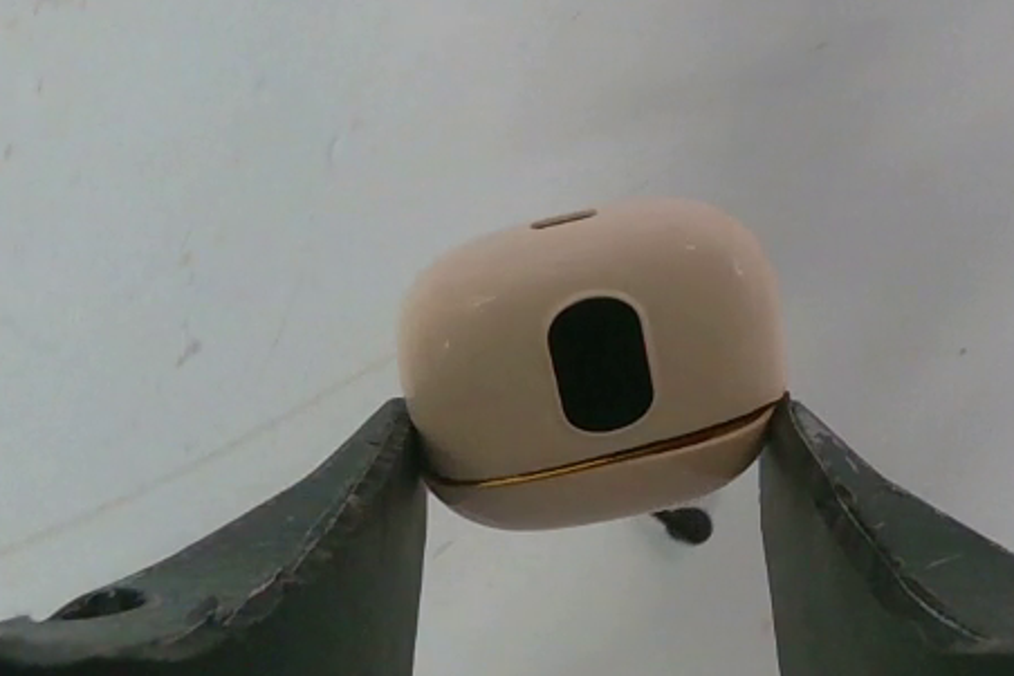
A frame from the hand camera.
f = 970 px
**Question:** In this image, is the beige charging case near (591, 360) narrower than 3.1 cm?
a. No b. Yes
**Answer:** a

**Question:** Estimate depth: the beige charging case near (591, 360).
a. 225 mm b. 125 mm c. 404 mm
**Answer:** b

